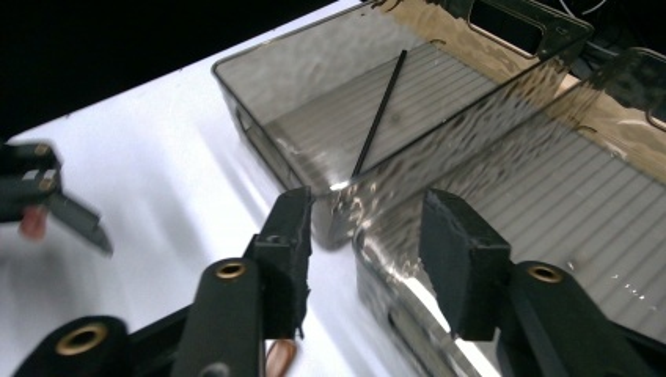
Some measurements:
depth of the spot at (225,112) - 34.8 cm.
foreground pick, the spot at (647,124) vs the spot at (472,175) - The spot at (472,175).
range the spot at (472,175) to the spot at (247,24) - 37.4 cm.
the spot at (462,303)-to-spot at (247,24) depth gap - 38.2 cm.
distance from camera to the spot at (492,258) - 6.7 cm.
